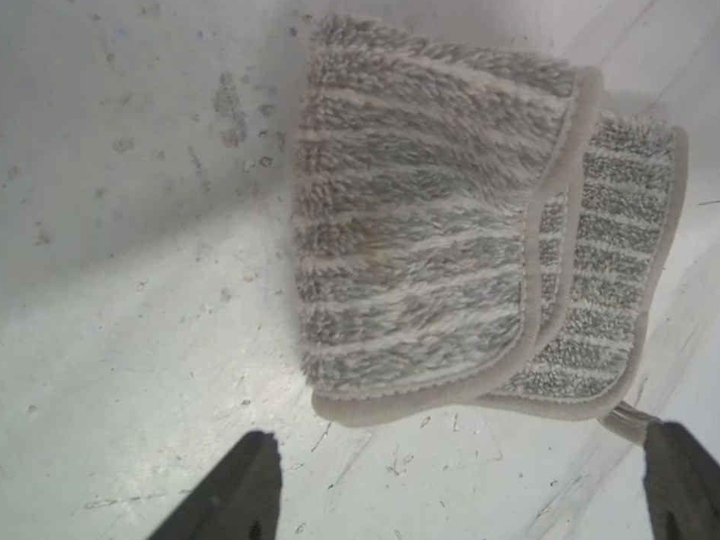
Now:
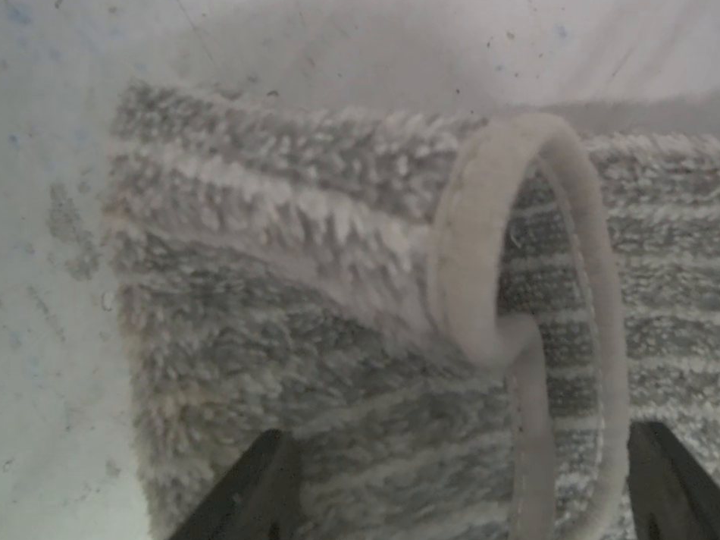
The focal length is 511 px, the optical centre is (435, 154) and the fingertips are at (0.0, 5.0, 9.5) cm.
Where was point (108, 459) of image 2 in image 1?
[223, 287]
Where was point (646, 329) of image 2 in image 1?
[579, 219]
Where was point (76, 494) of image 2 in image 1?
[192, 313]
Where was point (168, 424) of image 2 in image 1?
[343, 230]
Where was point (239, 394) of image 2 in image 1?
[387, 215]
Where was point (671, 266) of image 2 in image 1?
[599, 185]
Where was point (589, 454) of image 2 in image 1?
[551, 288]
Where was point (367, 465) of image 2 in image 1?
[456, 273]
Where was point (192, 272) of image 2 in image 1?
[371, 134]
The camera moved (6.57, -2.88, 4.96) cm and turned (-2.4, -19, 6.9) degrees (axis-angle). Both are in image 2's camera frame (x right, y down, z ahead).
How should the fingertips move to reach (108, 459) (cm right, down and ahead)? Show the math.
In image 1: (223, 287)
Lens distortion: small
Corrected for the turn = (223, 287) rotated by (2.4, 19, -6.9) degrees = (419, 269)
Shift in x = 419 - 108 = 311 px
Pixels from centre = 419 - 435 = -16 px
Depth = (focal length * move right - pixels from centre * move ahead) / shift = (511 * 6.57 - (-16) * 4.96) / 311 = (3357.27 - (-79.36)) / 311 = 3436.63 / 311 = 11.1 cm
Right of the camera ≈ -7.2 cm
Down from the camera ≈ 6.2 cm
Offset = (right, down, depth) - fingertips = (-7.2, 6.2, 11.1) - (0.0, 5.0, 9.5) = (-7.2, 1.2, 1.6) cm
Would the fingertips close on that exact spot? no
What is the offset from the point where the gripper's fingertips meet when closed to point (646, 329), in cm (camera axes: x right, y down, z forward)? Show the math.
In image 1: (579, 219)
Lens distortion: small
Corrected for the turn = (579, 219) rotated by (2.4, 19, -6.9) degrees = (795, 174)
Shift in y = 174 - 329 = -155 px
Pixels from centre = 174 - 154 = 20 px
Depth = (focal length * move down - pixels from centre * move ahead) / shift = (511 * (-2.88) - 20 * 4.96) / (-155) = (-1471.68 - 99.2) / (-155) = -1570.88 / (-155) = 10.1 cm
Right of the camera ≈ 4.2 cm
Down from the camera ≈ 3.2 cm
Offset = (right, down, depth) - fingertips = (4.2, 3.2, 10.1) - (0.0, 5.0, 9.5) = (4.2, -1.8, 0.6) cm
Would the fingertips close on that exact spot? maybe
